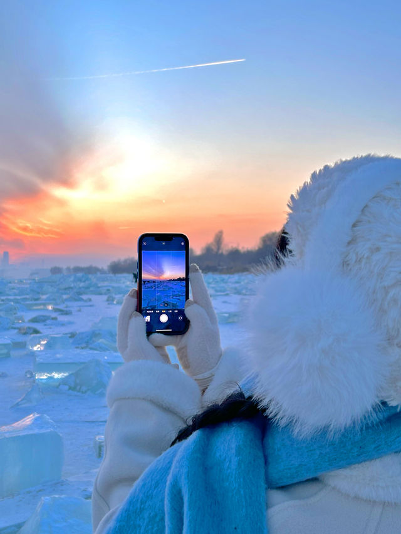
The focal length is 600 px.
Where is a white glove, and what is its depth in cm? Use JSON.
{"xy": [197, 335], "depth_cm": 82.7}
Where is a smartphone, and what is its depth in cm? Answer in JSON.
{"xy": [163, 282], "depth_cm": 87.6}
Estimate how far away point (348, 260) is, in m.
0.498
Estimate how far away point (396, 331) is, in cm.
48.6
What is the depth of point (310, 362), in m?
0.491
